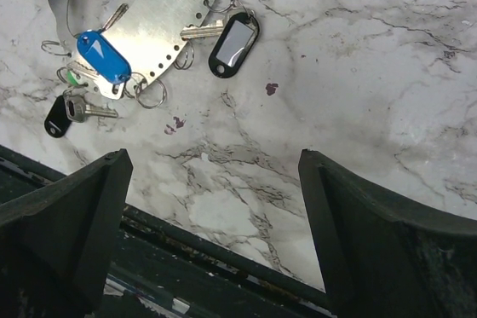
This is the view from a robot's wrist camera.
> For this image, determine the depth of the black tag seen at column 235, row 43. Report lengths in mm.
224
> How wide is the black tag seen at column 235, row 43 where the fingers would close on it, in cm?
2.3
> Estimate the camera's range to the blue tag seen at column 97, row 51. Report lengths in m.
0.254
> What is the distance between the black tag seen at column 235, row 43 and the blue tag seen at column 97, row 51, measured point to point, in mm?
109
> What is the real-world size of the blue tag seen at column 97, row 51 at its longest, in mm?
49
